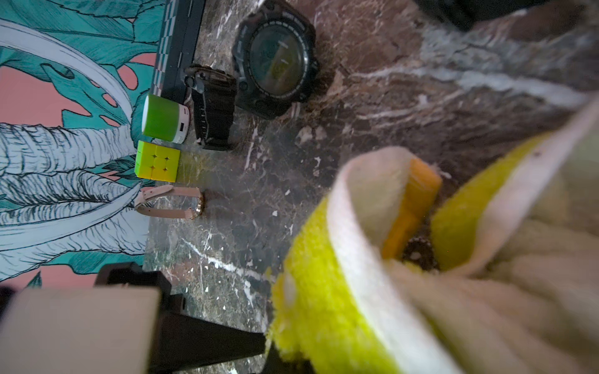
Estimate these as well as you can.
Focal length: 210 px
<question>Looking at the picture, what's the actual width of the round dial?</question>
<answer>Roughly 3.3 cm.</answer>
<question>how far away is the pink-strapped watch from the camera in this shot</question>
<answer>Roughly 24.0 cm.</answer>
